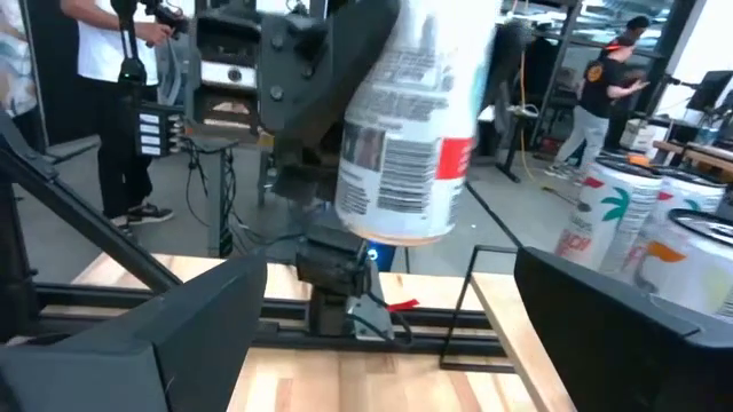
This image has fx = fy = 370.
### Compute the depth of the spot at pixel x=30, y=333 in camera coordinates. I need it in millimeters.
422

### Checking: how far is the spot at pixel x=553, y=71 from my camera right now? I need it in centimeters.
430.7

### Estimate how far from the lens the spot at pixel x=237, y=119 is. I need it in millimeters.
180

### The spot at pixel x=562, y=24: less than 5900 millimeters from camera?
yes

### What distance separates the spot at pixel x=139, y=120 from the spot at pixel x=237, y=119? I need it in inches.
60.8

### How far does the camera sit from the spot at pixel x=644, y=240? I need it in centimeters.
33.4

